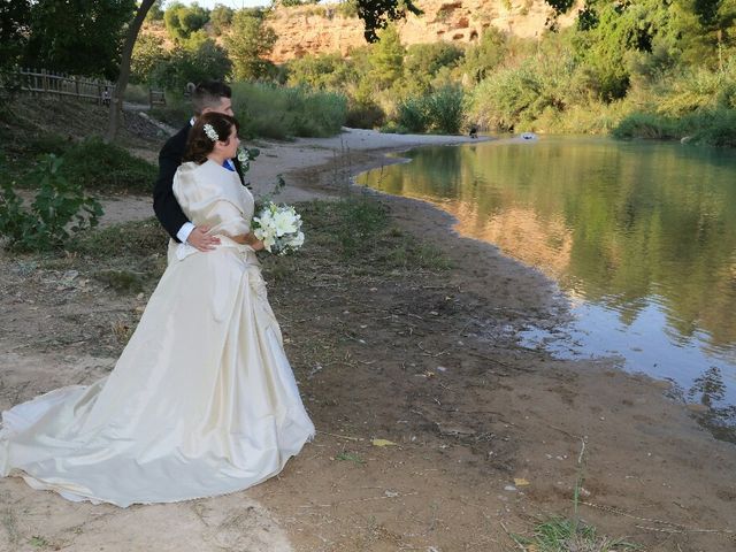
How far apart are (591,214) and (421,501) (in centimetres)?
1049

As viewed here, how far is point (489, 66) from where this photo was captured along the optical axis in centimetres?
6191

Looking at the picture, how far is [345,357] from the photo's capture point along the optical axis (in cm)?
510

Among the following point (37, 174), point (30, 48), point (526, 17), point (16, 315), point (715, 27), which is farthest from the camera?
point (526, 17)

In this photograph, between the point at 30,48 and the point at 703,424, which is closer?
the point at 703,424

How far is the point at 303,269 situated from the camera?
744cm

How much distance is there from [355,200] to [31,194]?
4871 millimetres

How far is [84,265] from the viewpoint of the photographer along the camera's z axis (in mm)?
6852

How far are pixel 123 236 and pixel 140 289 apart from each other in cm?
177

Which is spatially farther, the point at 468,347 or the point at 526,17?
the point at 526,17

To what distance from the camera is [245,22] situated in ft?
190

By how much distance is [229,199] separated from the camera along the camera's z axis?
132 inches

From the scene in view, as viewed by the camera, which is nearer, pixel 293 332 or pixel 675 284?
pixel 293 332

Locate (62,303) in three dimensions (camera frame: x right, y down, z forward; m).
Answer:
(-2.52, 0.22, 5.82)

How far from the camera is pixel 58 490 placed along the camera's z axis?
10.1 feet

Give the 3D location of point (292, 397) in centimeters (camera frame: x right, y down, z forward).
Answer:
(-38, 60, 351)

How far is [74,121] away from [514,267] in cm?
1293

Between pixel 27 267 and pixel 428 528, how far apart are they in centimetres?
514

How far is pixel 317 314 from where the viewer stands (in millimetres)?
6020

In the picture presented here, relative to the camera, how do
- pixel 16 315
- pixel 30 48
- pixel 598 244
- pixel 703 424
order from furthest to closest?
pixel 30 48, pixel 598 244, pixel 16 315, pixel 703 424

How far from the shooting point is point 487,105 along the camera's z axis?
48.6 m

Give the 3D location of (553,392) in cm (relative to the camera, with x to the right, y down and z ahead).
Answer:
(127, 80, 480)

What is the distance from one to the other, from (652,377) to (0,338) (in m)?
4.77
